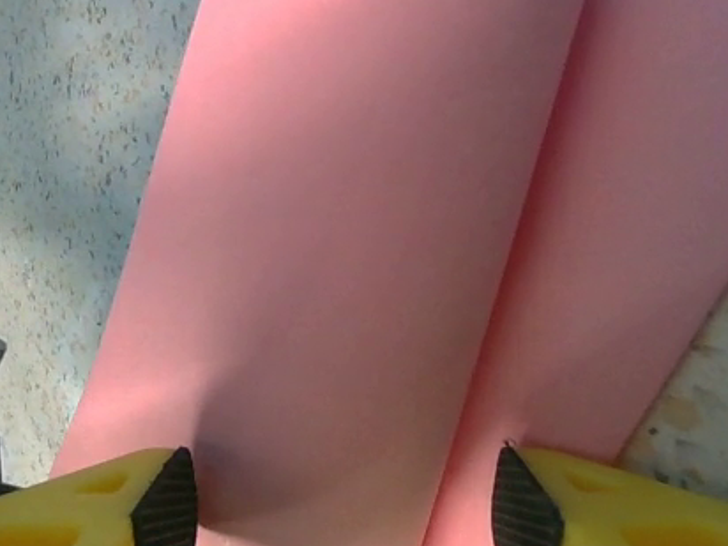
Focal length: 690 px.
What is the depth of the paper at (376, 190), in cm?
8.3
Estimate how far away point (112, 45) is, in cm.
18.4
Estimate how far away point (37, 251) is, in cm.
24.1
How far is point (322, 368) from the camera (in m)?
0.09
